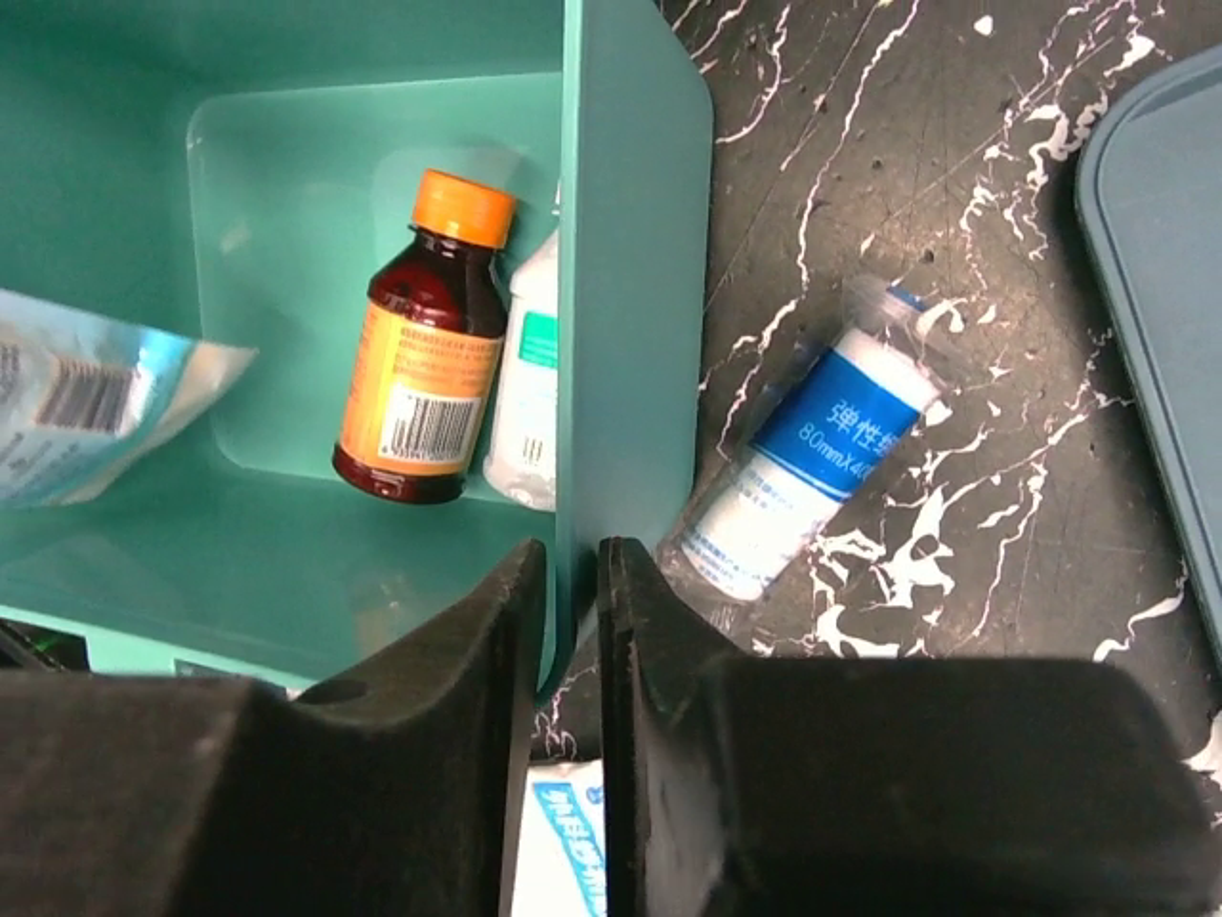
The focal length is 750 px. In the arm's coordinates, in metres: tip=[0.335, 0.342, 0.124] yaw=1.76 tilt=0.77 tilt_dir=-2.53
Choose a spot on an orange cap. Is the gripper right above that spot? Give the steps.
Orange cap: at (455, 209)
Where the gripper would land: (645, 498)
Error right in the picture ~ -0.063 m
Error up in the picture ~ 0.075 m
Picture right, in the arm's axes = (cos(yaw), sin(yaw)) = (cos(1.76), sin(1.76)) = (-0.188, 0.982)
Picture up, in the arm's axes = (-sin(yaw), cos(yaw)) = (-0.982, -0.188)
Move = error right * picture right + error up * picture up = -0.063 * (-0.188, 0.982) + 0.075 * (-0.982, -0.188) = (-0.062, -0.076) m
New position = tip + move = (0.335, 0.342) + (-0.062, -0.076) = (0.273, 0.266) m
Length of the move = sqrt((-0.062)**2 + (-0.076)**2) = 0.098 m
Lined up (within 0.02 m)? 0.098 >= 0.02, so no
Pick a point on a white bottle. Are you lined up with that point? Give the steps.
White bottle: at (520, 467)
Where the gripper would land: (645, 498)
Error right in the picture ~ -0.040 m
Error up in the picture ~ 0.004 m
Picture right, in the arm's axes = (cos(yaw), sin(yaw)) = (cos(1.76), sin(1.76)) = (-0.188, 0.982)
Picture up, in the arm's axes = (-sin(yaw), cos(yaw)) = (-0.982, -0.188)
Move = error right * picture right + error up * picture up = -0.040 * (-0.188, 0.982) + 0.004 * (-0.982, -0.188) = (0.004, -0.040) m
New position = tip + move = (0.335, 0.342) + (0.004, -0.040) = (0.339, 0.302) m
Length of the move = sqrt(0.004**2 + (-0.040)**2) = 0.040 m
Lined up (within 0.02 m)? 0.040 >= 0.02, so no
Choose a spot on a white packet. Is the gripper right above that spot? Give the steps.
White packet: at (100, 390)
Where the gripper would land: (645, 498)
Error right in the picture ~ -0.136 m
Error up in the picture ~ 0.025 m
Picture right, in the arm's axes = (cos(yaw), sin(yaw)) = (cos(1.76), sin(1.76)) = (-0.188, 0.982)
Picture up, in the arm's axes = (-sin(yaw), cos(yaw)) = (-0.982, -0.188)
Move = error right * picture right + error up * picture up = -0.136 * (-0.188, 0.982) + 0.025 * (-0.982, -0.188) = (0.001, -0.138) m
New position = tip + move = (0.335, 0.342) + (0.001, -0.138) = (0.336, 0.204) m
Length of the move = sqrt(0.001**2 + (-0.138)**2) = 0.138 m
Lined up (within 0.02 m)? 0.138 >= 0.02, so no
